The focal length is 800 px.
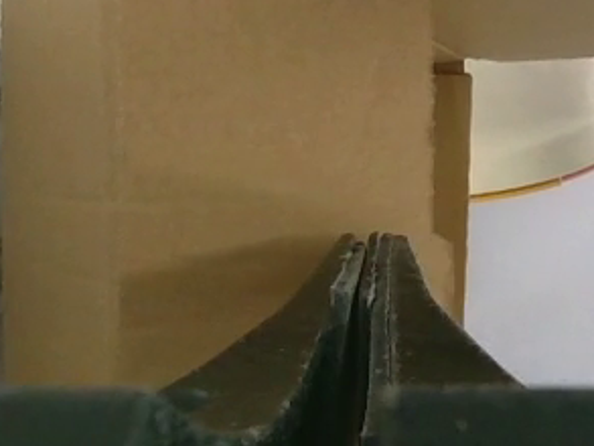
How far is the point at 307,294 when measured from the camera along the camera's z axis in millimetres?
111

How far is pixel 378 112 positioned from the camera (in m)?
0.150

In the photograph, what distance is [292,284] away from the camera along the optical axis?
0.510 ft

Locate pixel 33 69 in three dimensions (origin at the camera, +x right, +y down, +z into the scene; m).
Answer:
(-0.058, -0.034, 0.182)

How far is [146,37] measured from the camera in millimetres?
146

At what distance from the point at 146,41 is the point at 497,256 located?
820 mm

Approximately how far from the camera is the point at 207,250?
15.3cm

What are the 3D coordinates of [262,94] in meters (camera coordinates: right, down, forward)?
(-0.006, -0.024, 0.149)

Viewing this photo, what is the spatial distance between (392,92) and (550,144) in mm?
490

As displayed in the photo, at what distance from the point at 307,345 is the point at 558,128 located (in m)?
0.555

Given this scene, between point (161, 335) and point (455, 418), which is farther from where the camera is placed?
point (161, 335)

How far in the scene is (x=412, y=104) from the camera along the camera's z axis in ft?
0.492

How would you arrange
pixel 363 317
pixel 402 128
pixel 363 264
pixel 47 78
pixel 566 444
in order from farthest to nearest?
1. pixel 47 78
2. pixel 402 128
3. pixel 363 264
4. pixel 363 317
5. pixel 566 444

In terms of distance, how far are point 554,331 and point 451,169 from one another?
1.927 feet

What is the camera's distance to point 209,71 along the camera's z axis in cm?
14.7

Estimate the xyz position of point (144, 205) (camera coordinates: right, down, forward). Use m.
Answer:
(-0.027, -0.003, 0.151)

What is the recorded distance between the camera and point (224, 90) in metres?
0.148

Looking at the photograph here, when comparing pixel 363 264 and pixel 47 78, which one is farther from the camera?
pixel 47 78

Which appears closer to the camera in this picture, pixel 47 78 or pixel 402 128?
pixel 402 128

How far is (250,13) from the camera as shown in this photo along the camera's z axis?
146 millimetres

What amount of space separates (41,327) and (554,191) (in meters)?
0.772

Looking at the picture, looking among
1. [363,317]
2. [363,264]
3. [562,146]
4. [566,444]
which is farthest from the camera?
[562,146]

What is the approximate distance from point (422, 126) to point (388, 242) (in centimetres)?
2.7
